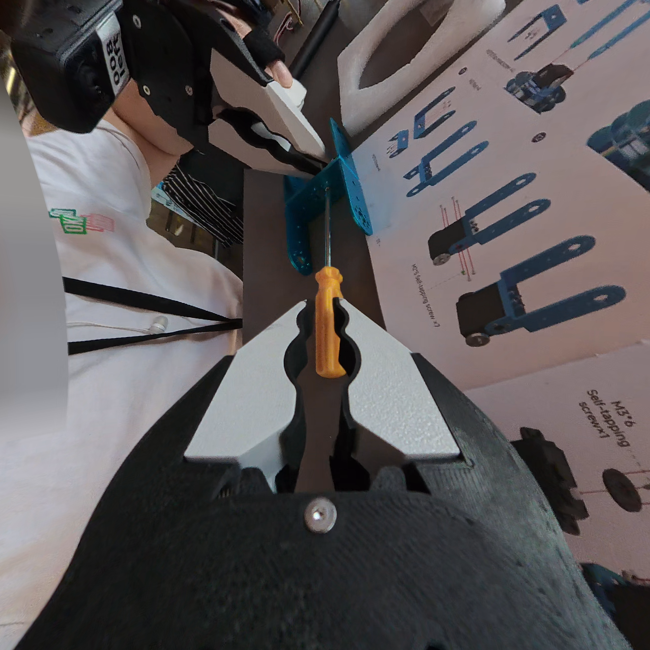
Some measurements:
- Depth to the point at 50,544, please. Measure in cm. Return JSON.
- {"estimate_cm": 16.9}
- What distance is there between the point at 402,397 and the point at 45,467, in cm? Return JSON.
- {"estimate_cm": 24.3}
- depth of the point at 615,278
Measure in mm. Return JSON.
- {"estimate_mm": 91}
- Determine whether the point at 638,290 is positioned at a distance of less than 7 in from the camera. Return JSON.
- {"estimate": true}
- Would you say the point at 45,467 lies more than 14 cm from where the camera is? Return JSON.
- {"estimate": true}
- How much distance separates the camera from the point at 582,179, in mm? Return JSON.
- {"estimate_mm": 105}
